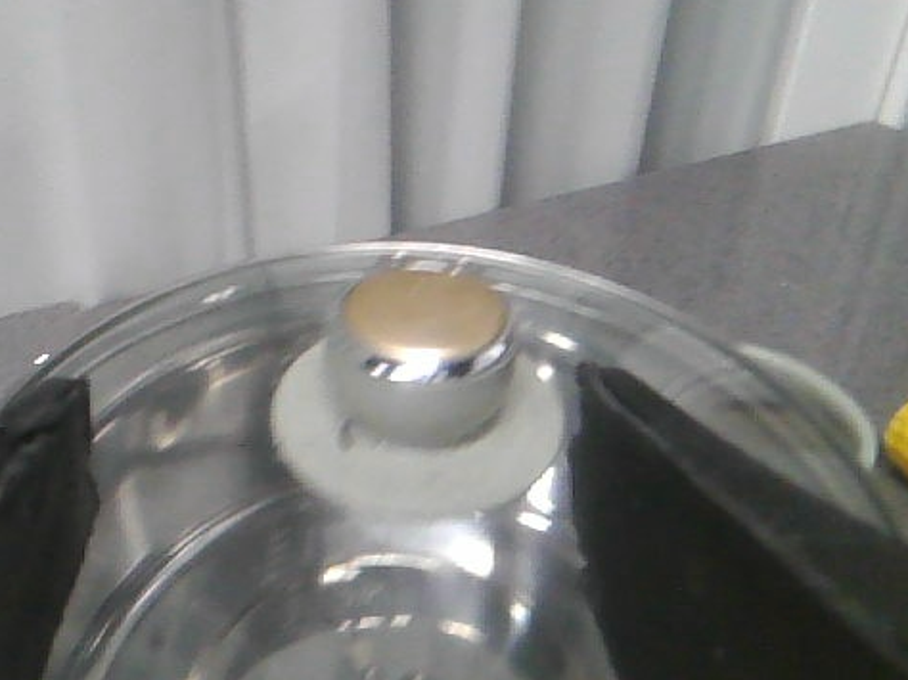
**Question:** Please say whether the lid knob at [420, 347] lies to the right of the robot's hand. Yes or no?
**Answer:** Yes.

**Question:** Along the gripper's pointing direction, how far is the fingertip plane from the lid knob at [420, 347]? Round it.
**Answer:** About 8 cm.

